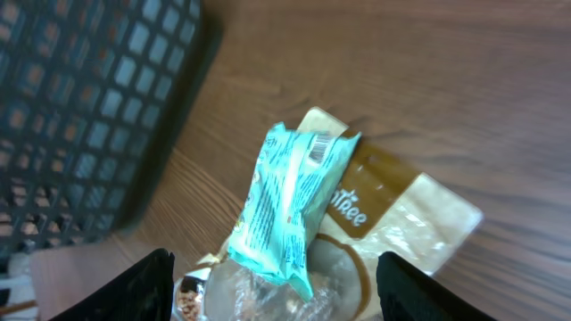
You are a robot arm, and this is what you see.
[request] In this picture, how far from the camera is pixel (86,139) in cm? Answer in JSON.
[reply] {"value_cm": 29.5}
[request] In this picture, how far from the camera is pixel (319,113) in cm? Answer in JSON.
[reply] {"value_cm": 26.2}
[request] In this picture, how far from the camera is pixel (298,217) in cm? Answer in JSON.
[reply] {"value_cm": 19.8}
